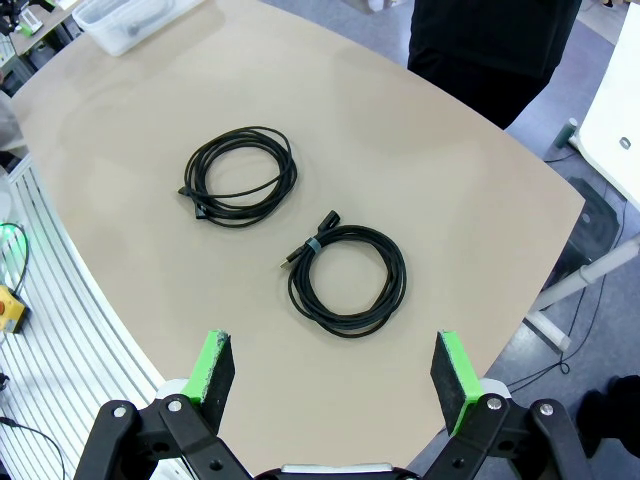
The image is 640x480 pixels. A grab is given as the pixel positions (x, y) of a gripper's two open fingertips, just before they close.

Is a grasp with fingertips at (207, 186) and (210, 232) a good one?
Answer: No

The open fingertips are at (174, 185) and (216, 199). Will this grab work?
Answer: No

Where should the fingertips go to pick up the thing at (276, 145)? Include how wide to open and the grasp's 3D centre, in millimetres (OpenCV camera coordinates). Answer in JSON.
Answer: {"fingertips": [[187, 224], [230, 193]], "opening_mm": 73, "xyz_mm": [-152, -56, 478]}

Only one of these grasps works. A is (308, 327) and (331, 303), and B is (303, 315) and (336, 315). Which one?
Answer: A

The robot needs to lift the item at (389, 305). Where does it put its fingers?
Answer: [[282, 275], [320, 276]]

